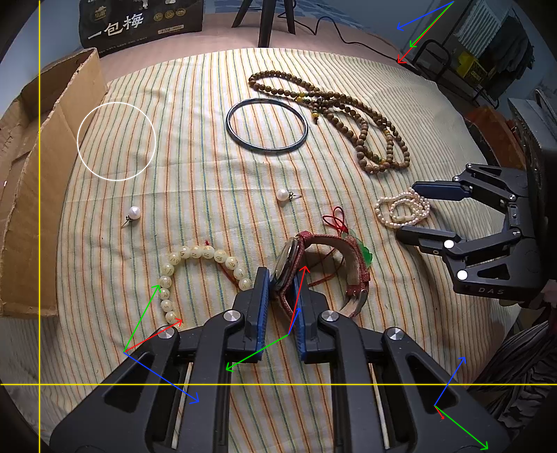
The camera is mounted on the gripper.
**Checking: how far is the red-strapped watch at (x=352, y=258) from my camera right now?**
Depth: 12.2cm.

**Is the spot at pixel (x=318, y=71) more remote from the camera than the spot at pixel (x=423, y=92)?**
No.

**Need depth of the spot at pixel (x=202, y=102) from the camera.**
About 16.8cm from the camera.

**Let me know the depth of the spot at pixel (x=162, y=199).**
I'd estimate 12.9cm.

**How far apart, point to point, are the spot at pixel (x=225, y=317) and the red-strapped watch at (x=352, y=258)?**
8.1cm

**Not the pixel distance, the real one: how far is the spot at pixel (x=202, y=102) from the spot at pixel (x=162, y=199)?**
They're about 10.2cm apart.

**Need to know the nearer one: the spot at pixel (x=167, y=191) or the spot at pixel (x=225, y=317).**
The closer one is the spot at pixel (x=225, y=317).

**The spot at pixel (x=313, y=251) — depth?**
About 13.6cm.

